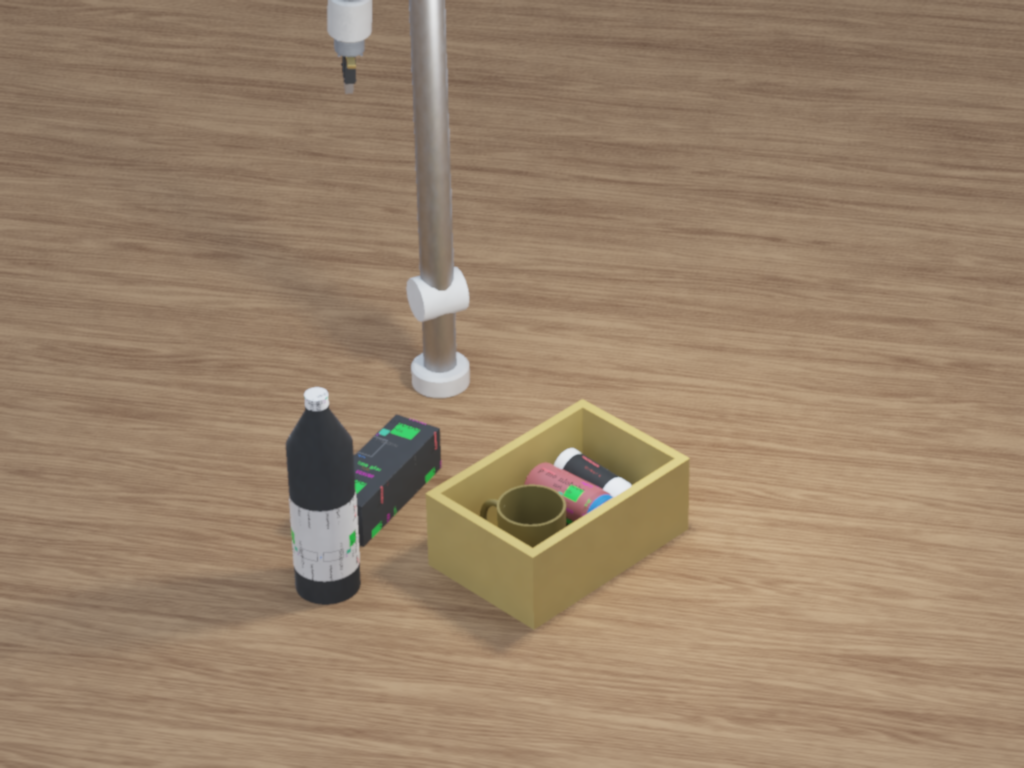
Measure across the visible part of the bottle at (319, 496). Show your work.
Actual size ≈ 8.7 cm
Edge pixels: (289, 498), (355, 494)
Apparent size = √((355 - 289)² + (498 - 494)²) = 66 px
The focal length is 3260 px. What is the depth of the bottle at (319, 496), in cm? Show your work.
Depth = focal length × actual size / apparent size = 3260 × 8.7 / 66 = 429.7 cm
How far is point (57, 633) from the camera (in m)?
4.29
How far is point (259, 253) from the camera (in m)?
5.04
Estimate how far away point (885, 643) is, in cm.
424.5
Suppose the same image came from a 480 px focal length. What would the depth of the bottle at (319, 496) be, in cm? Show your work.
Depth = focal length × actual size / apparent size = 480 × 8.7 / 66 = 63.3 cm
